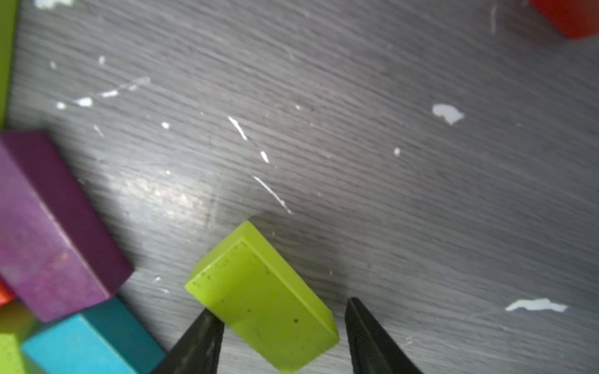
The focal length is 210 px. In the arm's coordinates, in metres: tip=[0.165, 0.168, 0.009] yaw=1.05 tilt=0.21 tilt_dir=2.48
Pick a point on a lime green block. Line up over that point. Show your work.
Lime green block: pixel (244, 282)
Spot straight below the gripper: (289, 308)
Offset right in the image ≈ -0.017 m
Offset up in the image ≈ 0.024 m
Image right, in the arm's axes = (cos(yaw), sin(yaw)) = (cos(1.05), sin(1.05)) = (0.498, 0.867)
Image up, in the arm's axes = (-sin(yaw), cos(yaw)) = (-0.867, 0.498)
Move = offset right × image right + offset up × image up = -0.017 × (0.498, 0.867) + 0.024 × (-0.867, 0.498) = (-0.029, -0.003) m
Target = tip + move = (0.165, 0.168) + (-0.029, -0.003) = (0.136, 0.165) m
Length of the move = √((-0.029)² + (-0.003)²) = 0.029 m
Lined up before the move (within 0.02 m)? 0.029 ≥ 0.02, so no
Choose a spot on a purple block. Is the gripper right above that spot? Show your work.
Purple block: pixel (65, 268)
Spot straight below the gripper: (289, 308)
Offset right in the image ≈ -0.076 m
Offset up in the image ≈ 0.030 m
Image right, in the arm's axes = (cos(yaw), sin(yaw)) = (cos(1.05), sin(1.05)) = (0.498, 0.867)
Image up, in the arm's axes = (-sin(yaw), cos(yaw)) = (-0.867, 0.498)
Move = offset right × image right + offset up × image up = -0.076 × (0.498, 0.867) + 0.030 × (-0.867, 0.498) = (-0.064, -0.051) m
Target = tip + move = (0.165, 0.168) + (-0.064, -0.051) = (0.101, 0.117) m
Length of the move = √((-0.064)² + (-0.051)²) = 0.082 m
Lined up (within 0.02 m)? 0.082 ≥ 0.02, so no
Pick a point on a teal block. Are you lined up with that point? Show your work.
Teal block: pixel (98, 342)
Spot straight below the gripper: (289, 308)
Offset right in the image ≈ -0.074 m
Offset up in the image ≈ -0.001 m
Image right, in the arm's axes = (cos(yaw), sin(yaw)) = (cos(1.05), sin(1.05)) = (0.498, 0.867)
Image up, in the arm's axes = (-sin(yaw), cos(yaw)) = (-0.867, 0.498)
Move = offset right × image right + offset up × image up = -0.074 × (0.498, 0.867) + (-0.001) × (-0.867, 0.498) = (-0.036, -0.065) m
Target = tip + move = (0.165, 0.168) + (-0.036, -0.065) = (0.129, 0.103) m
Length of the move = √((-0.036)² + (-0.065)²) = 0.074 m
Lined up (within 0.02 m)? 0.074 ≥ 0.02, so no
